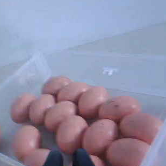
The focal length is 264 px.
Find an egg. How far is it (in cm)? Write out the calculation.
Pixel: (72, 133)
Edges: (63, 150), (76, 115)
Size in pixels = √((76 - 63)² + (150 - 115)²) = 37 px
Actual size ≈ 5.4 cm
Depth = focal length × actual size / size in pixels = 264 × 5.4 / 37 = 38.5 cm
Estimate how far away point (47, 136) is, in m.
0.430
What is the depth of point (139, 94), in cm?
43.9
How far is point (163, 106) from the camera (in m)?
0.395
